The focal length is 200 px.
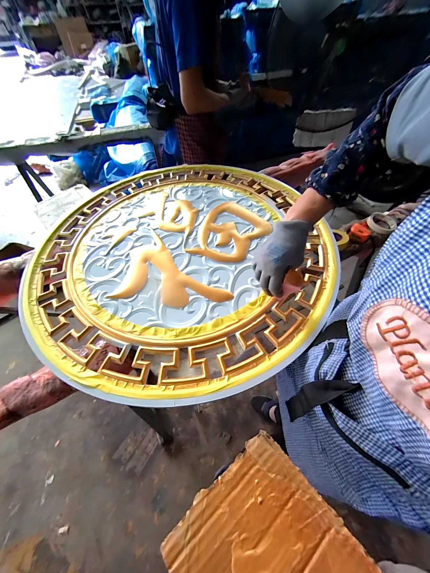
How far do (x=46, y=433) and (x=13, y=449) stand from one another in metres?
0.131

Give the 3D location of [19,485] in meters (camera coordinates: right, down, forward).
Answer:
(-0.996, 1.010, 1.034)

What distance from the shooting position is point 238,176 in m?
0.776

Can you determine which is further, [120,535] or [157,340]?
[120,535]

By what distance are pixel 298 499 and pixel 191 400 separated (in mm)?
184

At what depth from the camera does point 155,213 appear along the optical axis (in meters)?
0.662

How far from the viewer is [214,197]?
2.291 ft

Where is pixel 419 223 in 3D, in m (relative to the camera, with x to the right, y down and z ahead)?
(0.180, -0.055, 0.179)

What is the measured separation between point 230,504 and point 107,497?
1.183m

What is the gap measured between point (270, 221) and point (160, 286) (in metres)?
0.381

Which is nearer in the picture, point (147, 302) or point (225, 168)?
point (147, 302)

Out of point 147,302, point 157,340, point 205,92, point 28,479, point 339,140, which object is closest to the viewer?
point 157,340

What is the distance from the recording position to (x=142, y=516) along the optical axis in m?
0.936

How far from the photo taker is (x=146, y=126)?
150.3 cm

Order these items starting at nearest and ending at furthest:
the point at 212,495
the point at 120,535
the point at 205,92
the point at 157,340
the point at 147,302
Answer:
the point at 212,495 → the point at 157,340 → the point at 147,302 → the point at 205,92 → the point at 120,535

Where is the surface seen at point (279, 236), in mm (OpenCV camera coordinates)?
(117, -90, 370)

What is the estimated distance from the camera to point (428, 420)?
16.7 cm

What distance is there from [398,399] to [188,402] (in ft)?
0.921

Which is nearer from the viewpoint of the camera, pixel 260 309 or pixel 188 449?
pixel 260 309

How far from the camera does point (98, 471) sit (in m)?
1.011

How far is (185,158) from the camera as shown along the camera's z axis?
939 mm

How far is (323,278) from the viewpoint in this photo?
48.6 cm

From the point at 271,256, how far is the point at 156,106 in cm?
87.8
